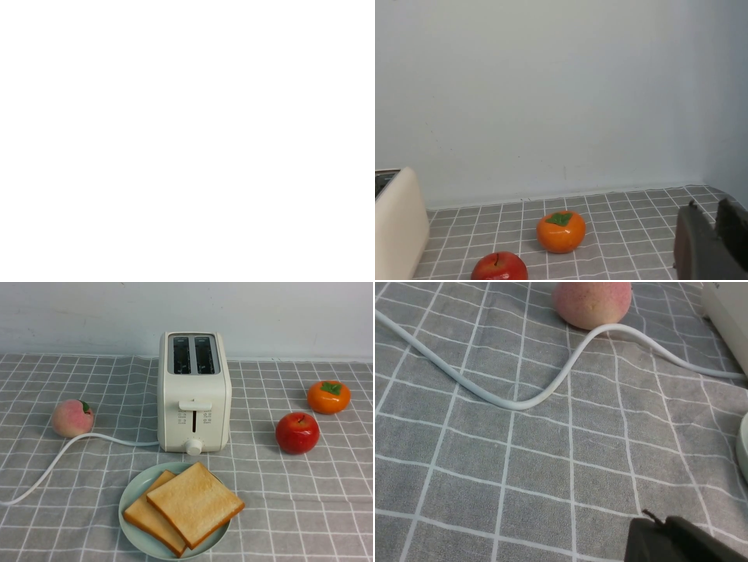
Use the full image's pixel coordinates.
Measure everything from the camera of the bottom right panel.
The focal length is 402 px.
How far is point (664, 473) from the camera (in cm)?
31.9
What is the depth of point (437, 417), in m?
0.28
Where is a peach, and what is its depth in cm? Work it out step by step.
Pixel: (592, 300)
Edges: (554, 304), (630, 304)
Span in the image = 630 - 554 = 76 px
Physical span ~ 7.6 cm
Depth = focal length * physical span / span in the image = 402 * 7.6 / 76 = 40.2 cm
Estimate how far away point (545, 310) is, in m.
0.45
